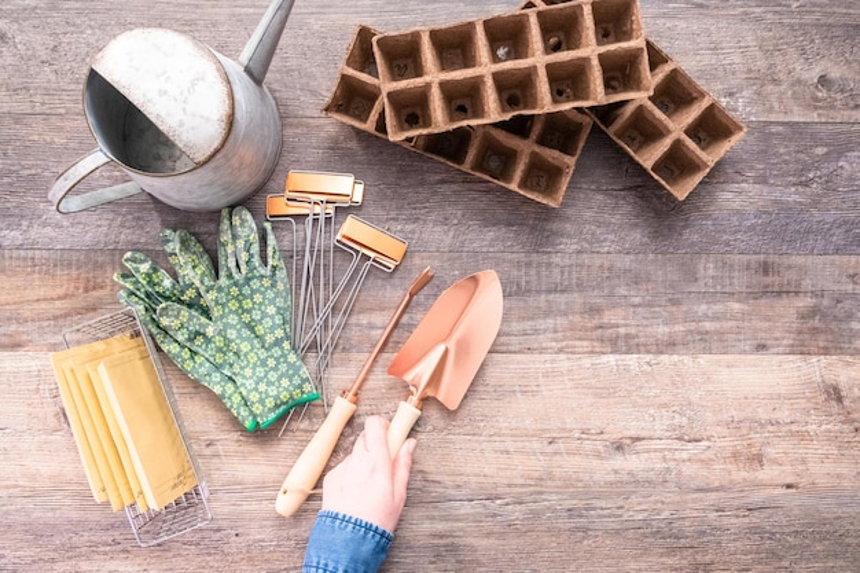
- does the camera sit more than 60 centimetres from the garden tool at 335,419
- Yes
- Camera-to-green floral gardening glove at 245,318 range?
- 105.1 centimetres
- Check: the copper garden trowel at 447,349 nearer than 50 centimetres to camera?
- No
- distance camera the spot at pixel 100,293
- 106.3 centimetres
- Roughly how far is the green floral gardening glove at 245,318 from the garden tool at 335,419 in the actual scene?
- 14.2 centimetres
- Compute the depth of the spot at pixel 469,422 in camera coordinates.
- 107.3 centimetres
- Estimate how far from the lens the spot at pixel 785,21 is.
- 107.3 centimetres
